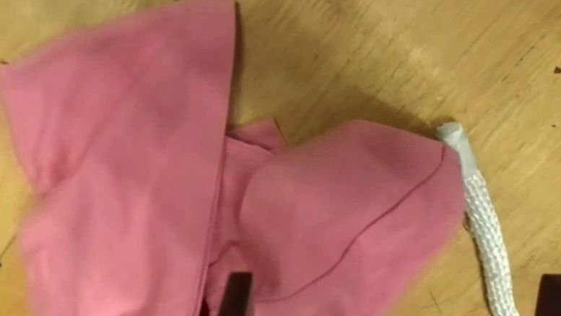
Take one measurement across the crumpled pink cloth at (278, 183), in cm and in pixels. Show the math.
Physical size ≈ 21.5 cm
Edge pixels: (23, 221), (458, 158)
Size in the image = √((458 - 23)² + (221 - 158)²) = 440 px
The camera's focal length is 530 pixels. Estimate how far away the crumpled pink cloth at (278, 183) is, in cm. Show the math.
Depth = focal length × physical size / size in the image = 530 × 21.5 / 440 = 25.9 cm
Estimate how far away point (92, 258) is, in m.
0.250
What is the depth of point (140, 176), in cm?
24.8
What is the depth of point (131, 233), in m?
0.250
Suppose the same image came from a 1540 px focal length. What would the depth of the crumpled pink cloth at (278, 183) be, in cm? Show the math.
Depth = focal length × physical size / size in the image = 1540 × 21.5 / 440 = 75.2 cm
